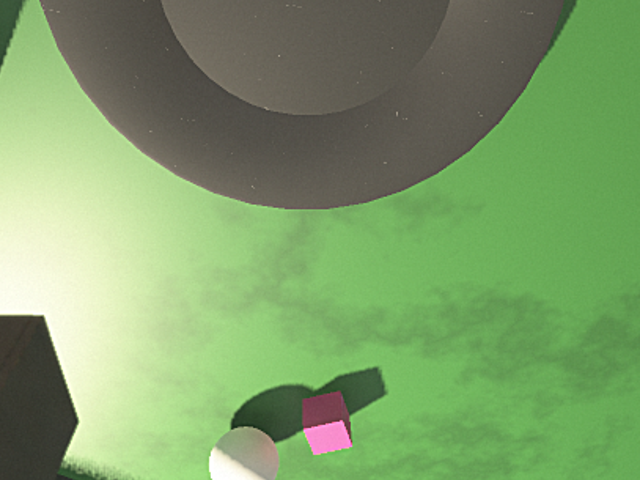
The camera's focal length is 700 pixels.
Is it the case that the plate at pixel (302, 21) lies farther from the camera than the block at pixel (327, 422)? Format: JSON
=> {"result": false}
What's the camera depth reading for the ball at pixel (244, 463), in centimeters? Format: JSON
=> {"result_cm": 47.8}
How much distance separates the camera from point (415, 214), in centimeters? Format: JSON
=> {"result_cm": 41.9}
